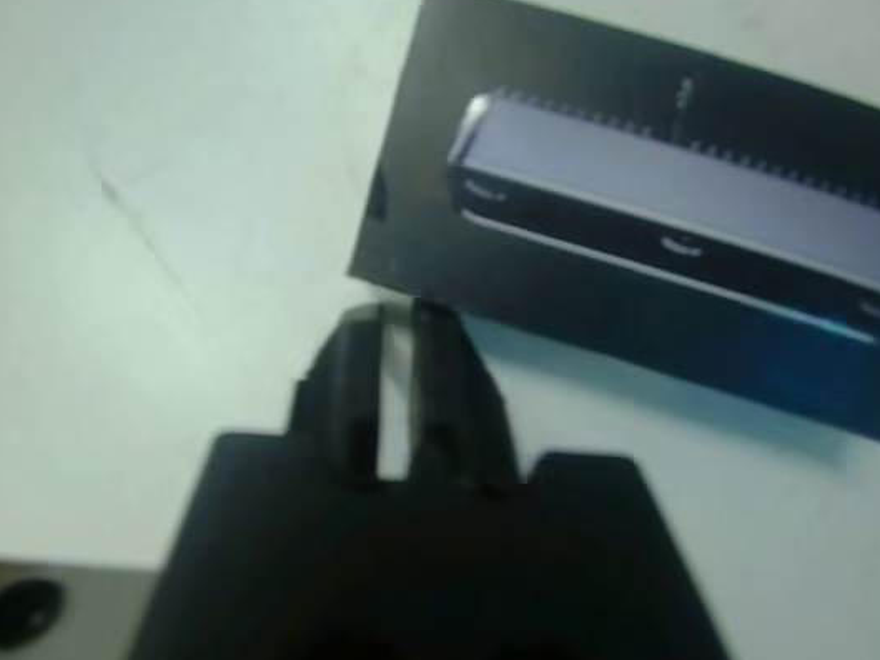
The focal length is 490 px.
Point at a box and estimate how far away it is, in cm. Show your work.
Position in the image: (696, 216)
Endpoints: (636, 363), (730, 61)
Size in pixels = sqrt((730 - 636)**2 + (363 - 61)**2) = 316 px
True size ~ 5.6 cm
Distance = focal length * true size / size in pixels = 490 * 5.6 / 316 = 8.7 cm
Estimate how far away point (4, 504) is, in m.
0.15
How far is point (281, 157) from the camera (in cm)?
12.6
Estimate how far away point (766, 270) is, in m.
0.09
